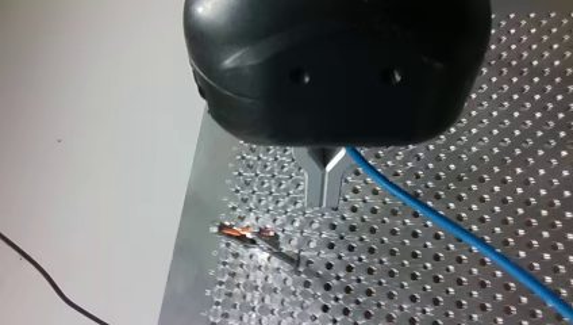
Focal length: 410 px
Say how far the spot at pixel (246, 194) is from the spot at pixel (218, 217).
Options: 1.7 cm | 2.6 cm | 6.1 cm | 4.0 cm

4.0 cm

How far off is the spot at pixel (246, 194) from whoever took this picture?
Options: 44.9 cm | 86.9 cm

44.9 cm

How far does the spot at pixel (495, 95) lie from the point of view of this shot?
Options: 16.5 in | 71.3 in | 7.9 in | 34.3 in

16.5 in

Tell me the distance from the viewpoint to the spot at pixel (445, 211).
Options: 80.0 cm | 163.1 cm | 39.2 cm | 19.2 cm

39.2 cm

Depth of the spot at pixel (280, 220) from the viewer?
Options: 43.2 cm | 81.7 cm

43.2 cm

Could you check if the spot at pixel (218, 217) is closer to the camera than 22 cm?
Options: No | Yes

No

